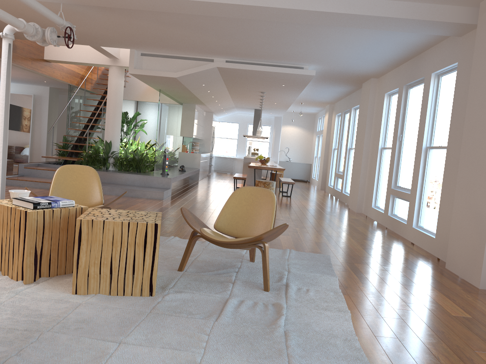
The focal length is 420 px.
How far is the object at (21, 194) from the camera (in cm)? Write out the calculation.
Edge pixels: (9, 194), (30, 192)
Real size ≈ 16.2 cm
Size in the image = √((30 − 9)² + (194 − 192)²) = 21 px
Depth = focal length × real size / size in the image = 420 × 16.2 / 21 = 324.0 cm
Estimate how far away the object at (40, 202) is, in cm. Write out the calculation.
Edge pixels: (12, 203), (74, 201)
Real size ≈ 46.9 cm
Size in the image = √((74 − 12)² + (203 − 201)²) = 62 px
Depth = focal length × real size / size in the image = 420 × 46.9 / 62 = 317.7 cm
